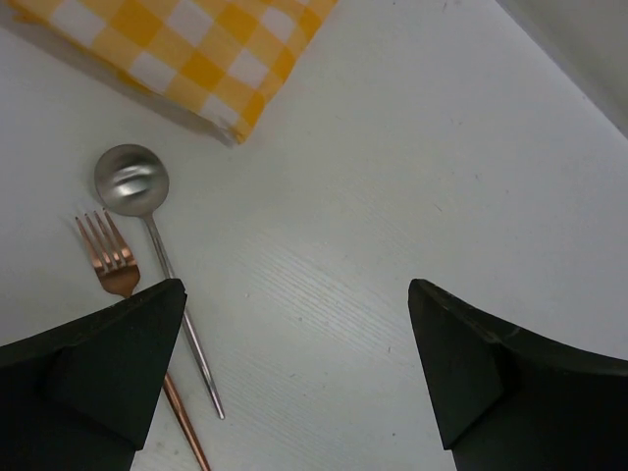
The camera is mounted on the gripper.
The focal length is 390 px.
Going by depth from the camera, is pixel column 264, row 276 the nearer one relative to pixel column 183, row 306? No.
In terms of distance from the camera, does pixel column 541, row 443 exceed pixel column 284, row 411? No.
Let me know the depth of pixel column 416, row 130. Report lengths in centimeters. About 38.4 centimetres.
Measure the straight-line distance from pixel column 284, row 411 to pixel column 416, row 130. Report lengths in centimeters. About 28.9 centimetres.
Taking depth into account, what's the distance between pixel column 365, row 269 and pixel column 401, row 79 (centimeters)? About 19.6 centimetres.
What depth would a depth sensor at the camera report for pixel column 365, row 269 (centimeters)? About 34.6 centimetres.
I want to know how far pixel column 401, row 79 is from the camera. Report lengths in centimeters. About 38.5 centimetres.
